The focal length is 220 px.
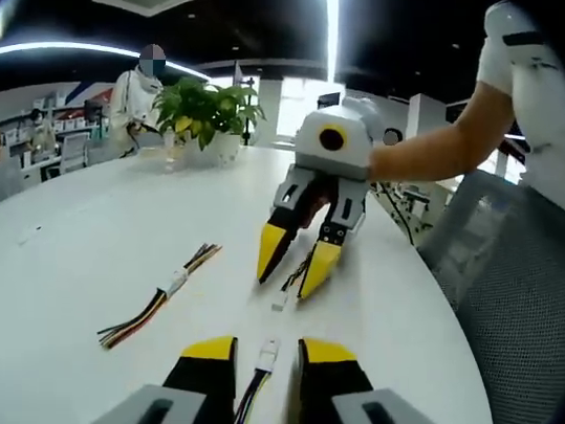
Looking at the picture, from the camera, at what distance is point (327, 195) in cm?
24.0

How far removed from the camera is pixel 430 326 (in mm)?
149

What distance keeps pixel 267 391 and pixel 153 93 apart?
5.182 feet

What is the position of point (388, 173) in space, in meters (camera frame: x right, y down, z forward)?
(0.159, -0.061, 0.303)

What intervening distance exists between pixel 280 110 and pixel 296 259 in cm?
557.3

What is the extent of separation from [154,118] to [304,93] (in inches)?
187.28

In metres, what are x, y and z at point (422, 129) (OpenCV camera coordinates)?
(3.101, -1.913, 3.939)

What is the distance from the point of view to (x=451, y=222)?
262 mm

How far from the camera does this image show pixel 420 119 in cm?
389.9

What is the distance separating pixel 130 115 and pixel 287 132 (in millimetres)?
4551

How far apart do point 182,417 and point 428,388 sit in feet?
0.502

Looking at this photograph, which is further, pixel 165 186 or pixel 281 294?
pixel 165 186

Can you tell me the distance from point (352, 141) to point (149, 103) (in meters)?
1.411

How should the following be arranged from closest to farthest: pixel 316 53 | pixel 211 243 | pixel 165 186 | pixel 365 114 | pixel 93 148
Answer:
pixel 365 114
pixel 211 243
pixel 165 186
pixel 93 148
pixel 316 53

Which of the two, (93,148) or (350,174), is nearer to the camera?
(350,174)

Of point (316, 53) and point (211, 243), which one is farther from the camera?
point (316, 53)

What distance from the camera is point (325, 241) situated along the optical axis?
177 millimetres

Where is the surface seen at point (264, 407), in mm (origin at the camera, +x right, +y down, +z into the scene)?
(-8, 103, 83)

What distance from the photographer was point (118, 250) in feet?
0.646

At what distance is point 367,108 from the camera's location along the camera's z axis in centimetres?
20.0

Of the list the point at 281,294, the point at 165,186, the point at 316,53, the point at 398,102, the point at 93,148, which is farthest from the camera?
the point at 398,102

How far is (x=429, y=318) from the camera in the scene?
0.520ft

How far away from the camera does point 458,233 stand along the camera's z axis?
241mm
